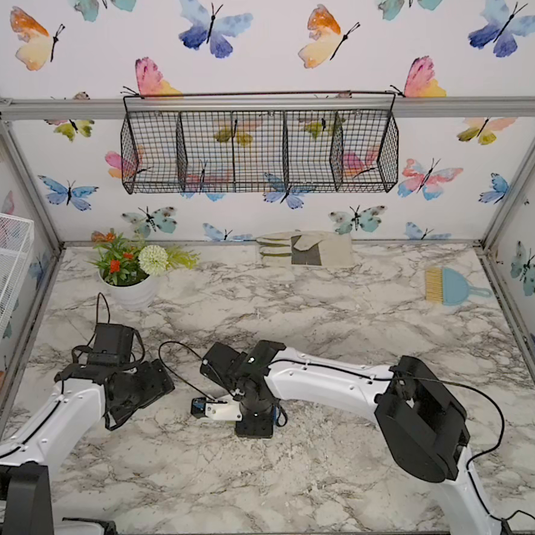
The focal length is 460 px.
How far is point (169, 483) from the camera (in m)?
0.846
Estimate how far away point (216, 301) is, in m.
1.118
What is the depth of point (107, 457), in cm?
87.7
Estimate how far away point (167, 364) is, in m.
1.004
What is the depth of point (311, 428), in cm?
91.2
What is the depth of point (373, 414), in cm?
51.5
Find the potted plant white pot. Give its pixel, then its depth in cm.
(141, 293), 104.7 cm
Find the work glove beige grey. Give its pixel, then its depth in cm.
(325, 248), 122.5 cm
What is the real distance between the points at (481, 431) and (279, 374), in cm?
53.1
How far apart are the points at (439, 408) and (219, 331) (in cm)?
59.6
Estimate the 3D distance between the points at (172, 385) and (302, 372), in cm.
29.5
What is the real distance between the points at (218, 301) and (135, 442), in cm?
38.0
